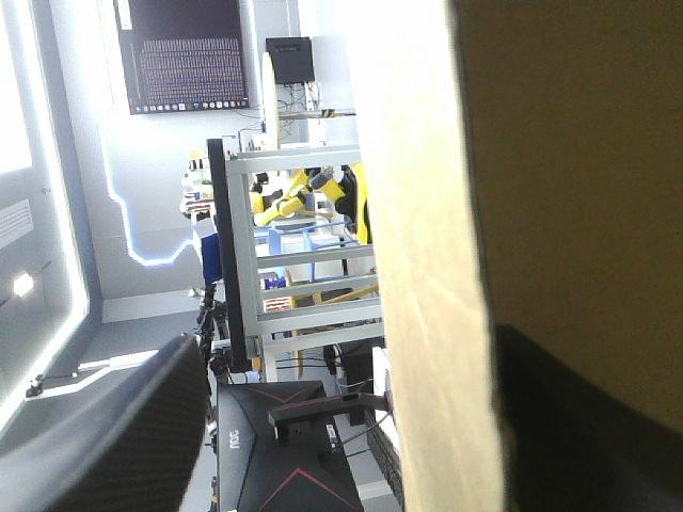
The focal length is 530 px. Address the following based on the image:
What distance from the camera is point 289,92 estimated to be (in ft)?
14.953

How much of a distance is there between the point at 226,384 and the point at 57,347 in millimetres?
3463

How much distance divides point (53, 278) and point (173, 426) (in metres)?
5.261

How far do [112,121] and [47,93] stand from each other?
0.566 m

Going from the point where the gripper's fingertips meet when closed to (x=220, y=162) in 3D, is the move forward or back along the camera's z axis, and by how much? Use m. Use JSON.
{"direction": "forward", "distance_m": 1.533}

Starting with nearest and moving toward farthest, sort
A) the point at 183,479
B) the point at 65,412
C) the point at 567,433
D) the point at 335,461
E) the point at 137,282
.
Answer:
the point at 567,433, the point at 183,479, the point at 335,461, the point at 65,412, the point at 137,282

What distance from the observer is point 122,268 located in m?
5.261

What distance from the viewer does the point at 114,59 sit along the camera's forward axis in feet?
15.752

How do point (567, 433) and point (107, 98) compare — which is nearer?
point (567, 433)

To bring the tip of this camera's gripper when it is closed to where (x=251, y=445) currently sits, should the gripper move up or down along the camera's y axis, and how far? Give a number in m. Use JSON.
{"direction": "down", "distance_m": 0.583}

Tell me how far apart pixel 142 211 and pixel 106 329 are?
1206mm

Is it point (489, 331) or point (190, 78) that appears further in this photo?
point (190, 78)

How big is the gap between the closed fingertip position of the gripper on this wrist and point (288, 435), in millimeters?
1524

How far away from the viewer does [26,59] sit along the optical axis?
171.88 inches

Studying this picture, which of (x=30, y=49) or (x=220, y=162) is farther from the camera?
(x=30, y=49)

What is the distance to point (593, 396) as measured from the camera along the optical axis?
0.086m

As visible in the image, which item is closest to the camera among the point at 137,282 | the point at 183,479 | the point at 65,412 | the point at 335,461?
the point at 183,479

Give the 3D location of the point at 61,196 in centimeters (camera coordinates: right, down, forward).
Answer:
(-246.3, -29.6, 475.9)

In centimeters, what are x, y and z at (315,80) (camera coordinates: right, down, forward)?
(-18.7, -128.0, 452.3)

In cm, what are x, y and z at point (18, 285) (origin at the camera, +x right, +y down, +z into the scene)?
(-250.2, 43.7, 419.1)

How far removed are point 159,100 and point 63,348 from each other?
2.372 meters

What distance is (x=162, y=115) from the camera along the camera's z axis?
4993 mm

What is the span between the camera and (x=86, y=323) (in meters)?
5.003

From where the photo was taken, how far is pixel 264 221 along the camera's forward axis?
357.3 cm

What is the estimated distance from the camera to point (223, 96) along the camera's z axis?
5.086 metres

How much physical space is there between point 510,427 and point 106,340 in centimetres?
546.4

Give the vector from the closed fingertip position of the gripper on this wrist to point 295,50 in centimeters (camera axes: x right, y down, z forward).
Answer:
(-35.3, -153.3, 430.8)
